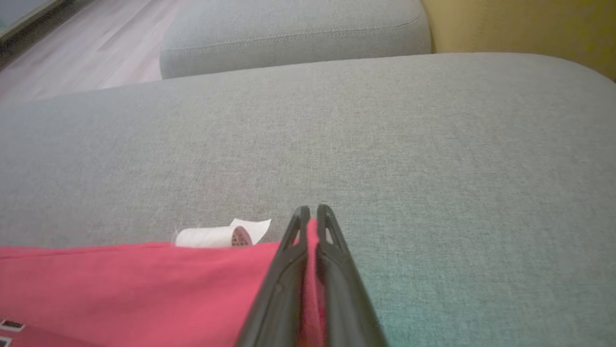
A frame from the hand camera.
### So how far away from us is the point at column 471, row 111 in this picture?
It's 23 centimetres away.

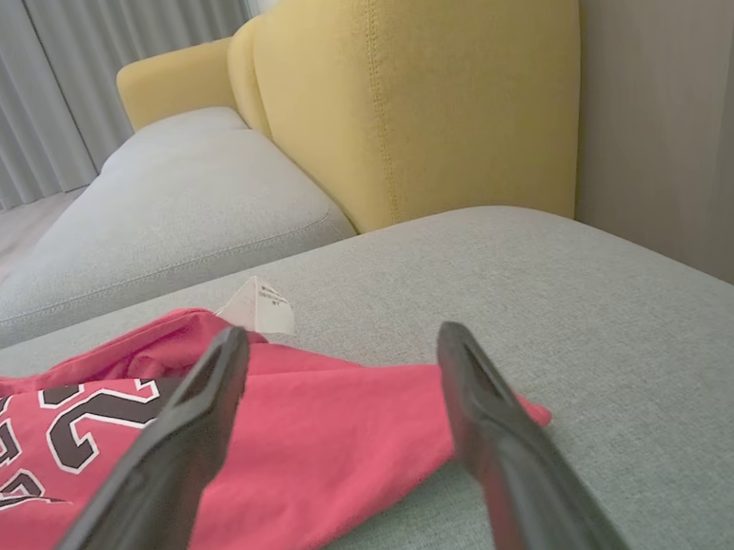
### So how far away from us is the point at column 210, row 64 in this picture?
It's 264 centimetres away.

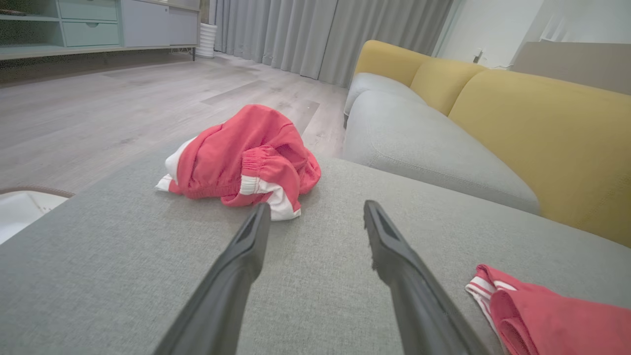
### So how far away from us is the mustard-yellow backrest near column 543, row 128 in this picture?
It's 81 centimetres away.

